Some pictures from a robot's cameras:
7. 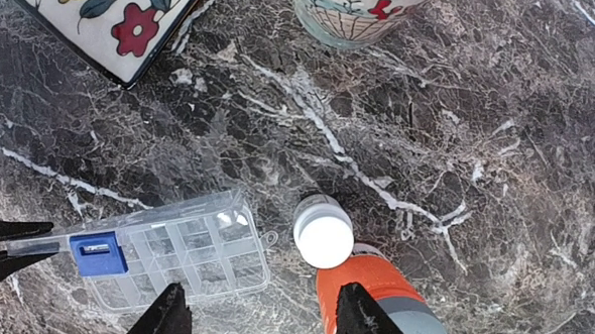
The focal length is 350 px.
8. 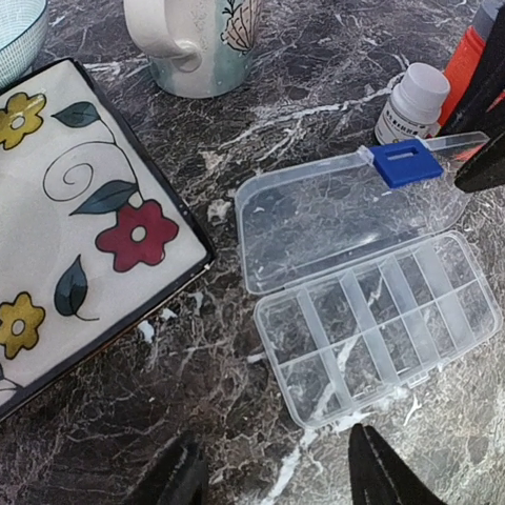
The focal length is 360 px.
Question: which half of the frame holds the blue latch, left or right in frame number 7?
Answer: left

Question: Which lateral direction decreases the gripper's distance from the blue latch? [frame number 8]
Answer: right

